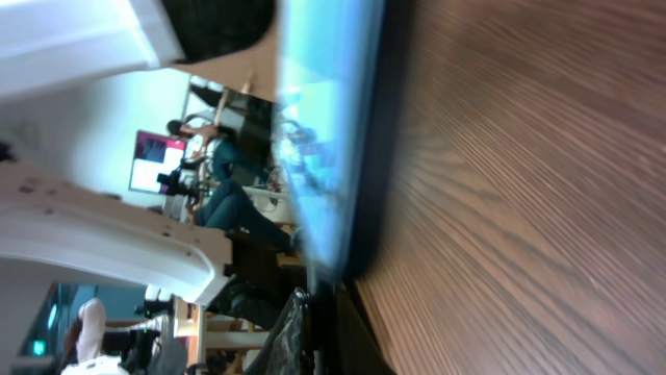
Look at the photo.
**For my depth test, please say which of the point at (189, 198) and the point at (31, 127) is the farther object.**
The point at (31, 127)

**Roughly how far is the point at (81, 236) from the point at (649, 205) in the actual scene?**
Roughly 37.6 cm

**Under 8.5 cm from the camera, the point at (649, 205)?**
Nope

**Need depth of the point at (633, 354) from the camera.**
Roughly 17.5 cm

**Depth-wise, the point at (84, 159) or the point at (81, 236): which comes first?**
The point at (81, 236)

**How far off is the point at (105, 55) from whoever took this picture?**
Roughly 19.0 cm

